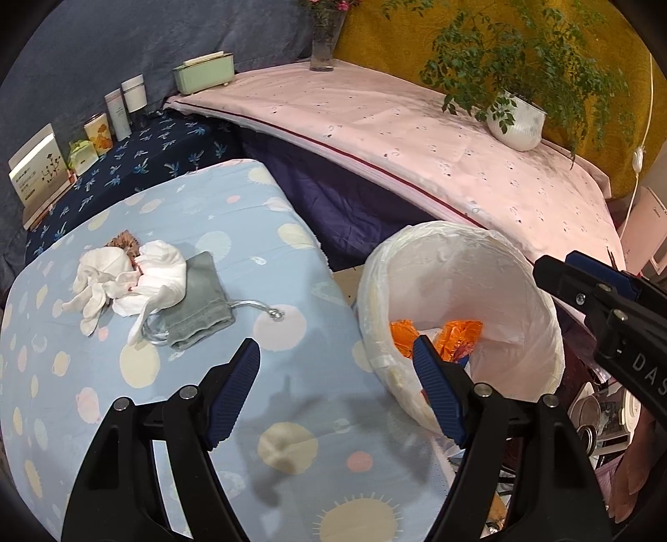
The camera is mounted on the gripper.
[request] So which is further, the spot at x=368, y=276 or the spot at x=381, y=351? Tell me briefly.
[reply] The spot at x=368, y=276 is the more distant one.
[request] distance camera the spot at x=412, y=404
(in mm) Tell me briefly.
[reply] The spot at x=412, y=404 sits about 172 mm away.
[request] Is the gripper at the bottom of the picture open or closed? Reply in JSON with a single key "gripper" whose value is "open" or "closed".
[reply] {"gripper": "open"}
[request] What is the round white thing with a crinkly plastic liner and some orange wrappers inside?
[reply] a trash bin
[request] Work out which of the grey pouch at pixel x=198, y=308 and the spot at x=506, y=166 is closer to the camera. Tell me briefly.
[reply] The grey pouch at pixel x=198, y=308, by the look of it.
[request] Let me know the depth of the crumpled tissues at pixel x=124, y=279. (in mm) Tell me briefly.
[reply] I'd say 204 mm.
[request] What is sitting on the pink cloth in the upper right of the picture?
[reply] a potted plant
